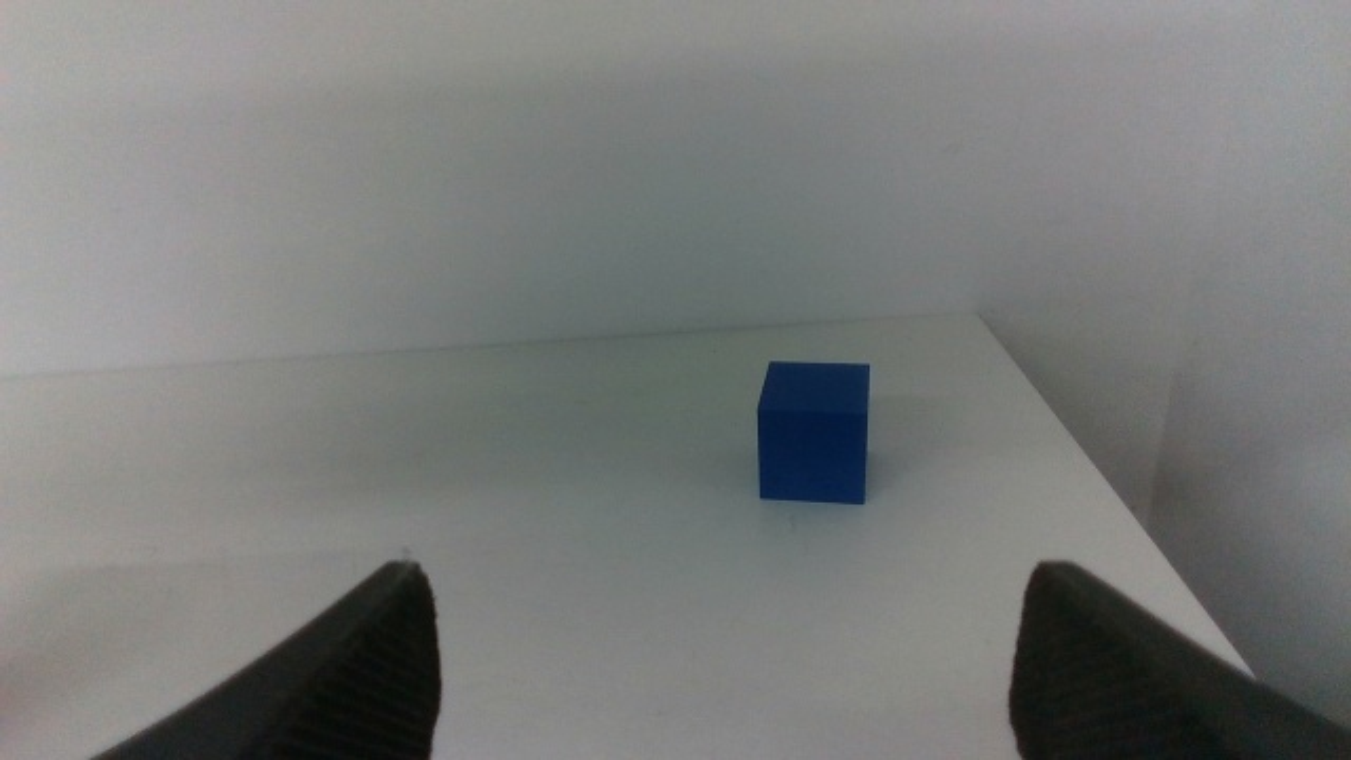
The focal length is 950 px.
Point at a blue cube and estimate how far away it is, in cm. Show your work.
Location: (813, 397)
Opposite edges: (810, 499), (815, 364)
Size in the image = sqrt((815 - 810)^2 + (499 - 364)^2) = 135 px
Real size ≈ 6.7 cm
Distance = focal length * real size / size in the image = 950 * 6.7 / 135 = 47.1 cm
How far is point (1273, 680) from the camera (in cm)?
56.4
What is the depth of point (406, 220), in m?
0.617
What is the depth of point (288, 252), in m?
0.625
